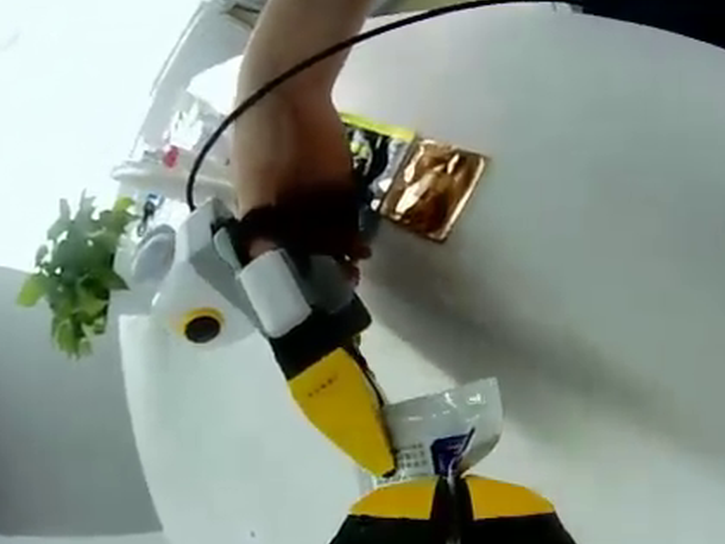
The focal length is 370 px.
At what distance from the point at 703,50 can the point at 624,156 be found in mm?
106

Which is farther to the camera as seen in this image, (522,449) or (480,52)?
(480,52)

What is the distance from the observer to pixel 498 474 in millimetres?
171

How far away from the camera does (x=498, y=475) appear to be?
0.561 ft

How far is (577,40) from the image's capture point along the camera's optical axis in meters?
0.184

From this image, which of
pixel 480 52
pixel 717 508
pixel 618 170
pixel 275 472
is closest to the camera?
pixel 717 508

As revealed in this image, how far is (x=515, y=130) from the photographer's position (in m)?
0.207

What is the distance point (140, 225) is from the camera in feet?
3.644

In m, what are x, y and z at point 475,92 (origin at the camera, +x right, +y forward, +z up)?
(0.075, 0.235, 0.133)

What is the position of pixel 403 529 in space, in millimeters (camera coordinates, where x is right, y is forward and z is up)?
(6, 70, -59)

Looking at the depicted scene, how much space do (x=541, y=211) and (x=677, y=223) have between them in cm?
7.7

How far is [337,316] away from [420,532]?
97mm

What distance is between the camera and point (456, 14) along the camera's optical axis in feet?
0.886

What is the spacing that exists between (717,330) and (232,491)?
51.1 centimetres

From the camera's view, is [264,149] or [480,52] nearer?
[264,149]

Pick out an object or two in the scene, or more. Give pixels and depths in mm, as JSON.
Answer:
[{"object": "white sachet", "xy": [446, 429], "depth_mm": 122}, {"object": "round white table", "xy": [705, 254], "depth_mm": 117}, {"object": "bronze packet", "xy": [430, 189], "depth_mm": 240}]

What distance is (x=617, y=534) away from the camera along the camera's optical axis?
0.115 m

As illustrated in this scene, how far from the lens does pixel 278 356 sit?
14.2 centimetres
